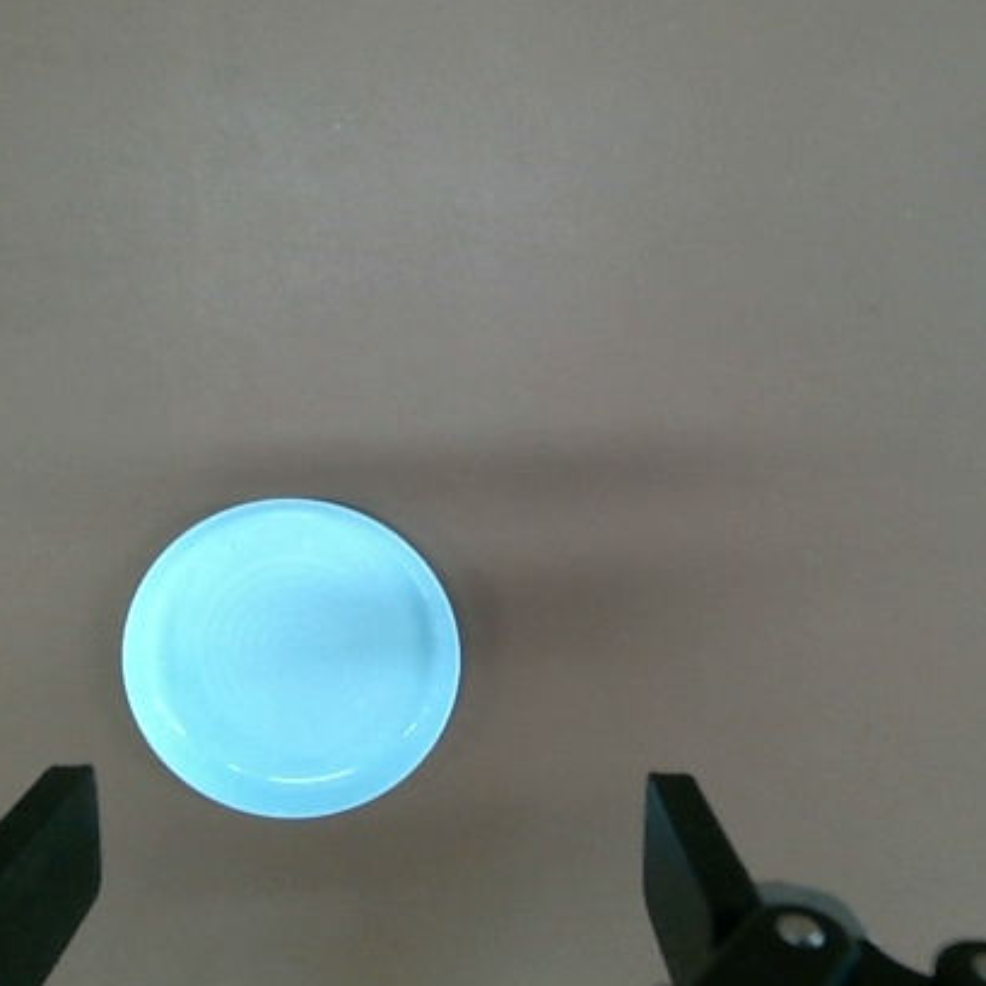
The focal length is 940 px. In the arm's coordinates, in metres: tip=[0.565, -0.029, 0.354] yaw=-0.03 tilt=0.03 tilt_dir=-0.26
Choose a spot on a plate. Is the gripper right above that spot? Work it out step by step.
Plate: pixel (288, 628)
Spot straight below the gripper: (397, 487)
Error right in the image ≈ -0.062 m
Error up in the image ≈ -0.077 m
Image right, in the arm's axes = (cos(yaw), sin(yaw)) = (cos(-0.03), sin(-0.03)) = (1.000, -0.030)
Image up, in the arm's axes = (-sin(yaw), cos(yaw)) = (0.030, 1.000)
Move = error right × image right + error up × image up = -0.062 × (1.000, -0.030) + (-0.077) × (0.030, 1.000) = (-0.064, -0.075) m
Goal = tip + move = (0.565, -0.029) + (-0.064, -0.075) = (0.501, -0.104) m
Distance to move = √((-0.064)² + (-0.075)²) = 0.099 m
Lined up (within 0.02 m)? 0.099 ≥ 0.02, so no
